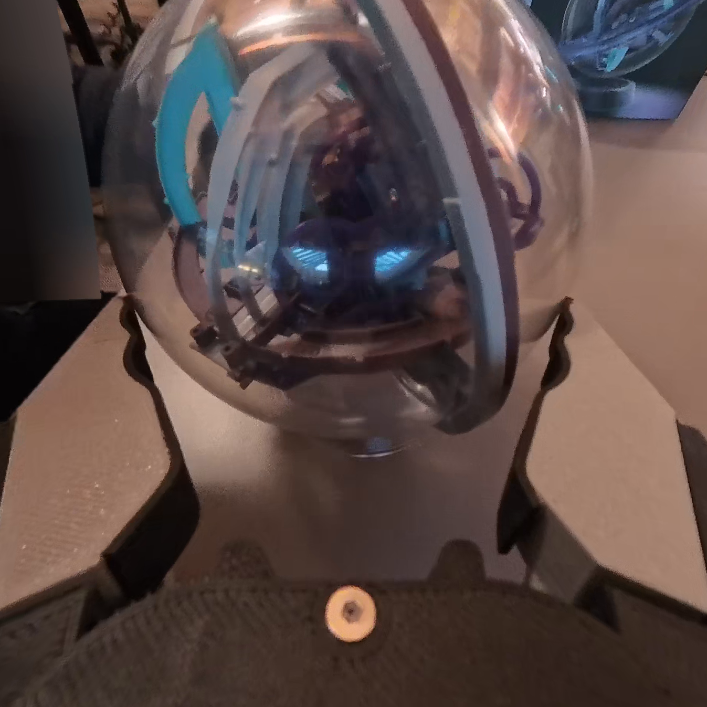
Pixel 686,438 further away than pixel 442,419? Format: JSON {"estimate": false}
How far from the camera would you say the small shiny ball located at 250,269 is? Measure in inches. Format: JSON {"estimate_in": 3.8}
Out of pixel 610,40 and pixel 431,629, which one is the farther away? Format: JSON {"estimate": "pixel 610,40"}
What depth would a depth sensor at the camera report for pixel 345,468? Measure in inches. Format: JSON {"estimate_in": 8.4}
